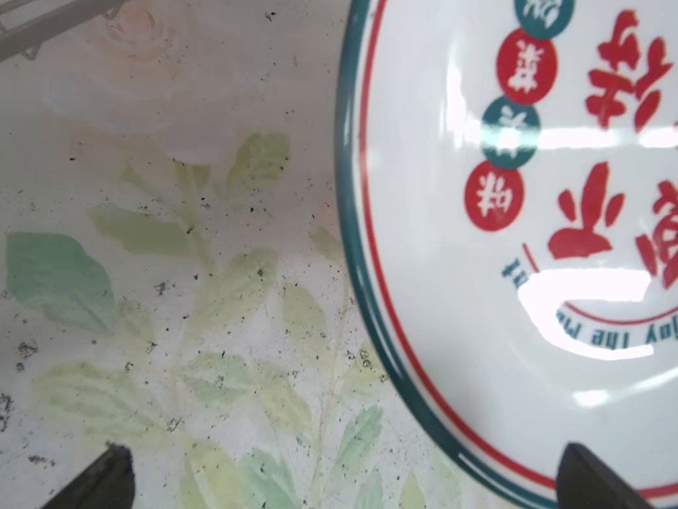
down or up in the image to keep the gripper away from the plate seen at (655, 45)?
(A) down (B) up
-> A
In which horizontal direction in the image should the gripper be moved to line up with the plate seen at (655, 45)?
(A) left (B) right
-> B
